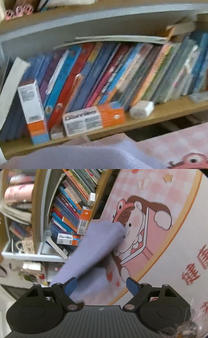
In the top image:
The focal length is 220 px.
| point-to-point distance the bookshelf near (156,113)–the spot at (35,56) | 33.0 cm. |
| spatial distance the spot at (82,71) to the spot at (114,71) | 7.8 cm. |
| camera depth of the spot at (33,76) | 51.8 cm. |
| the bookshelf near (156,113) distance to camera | 54.7 cm. |
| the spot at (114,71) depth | 54.3 cm. |
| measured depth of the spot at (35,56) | 51.4 cm. |
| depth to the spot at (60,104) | 53.9 cm. |
